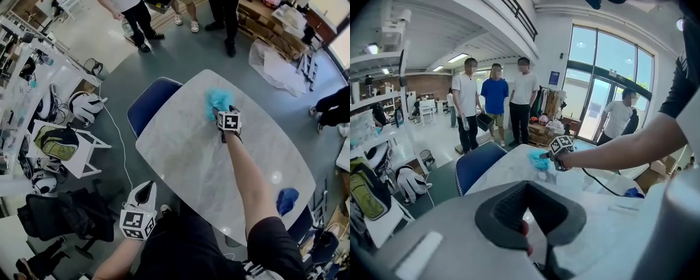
How far does the camera sit from the small blue wall sign near column 554, row 77?
Answer: approximately 2.5 m
Give me the direct distance from pixel column 571, row 79 to the small blue wall sign near column 554, row 77.
Answer: approximately 0.6 m
Could you estimate how far pixel column 541, row 121 is from the camera?
Answer: approximately 2.3 m
How much distance separates the camera from pixel column 457, row 94?
Answer: approximately 1.0 m
Is pixel column 575, row 69 nearer the camera than pixel column 492, row 168, or is it the reverse?
Answer: pixel column 492, row 168
At what distance from the camera does pixel column 477, row 158 appear?
Answer: approximately 0.4 m
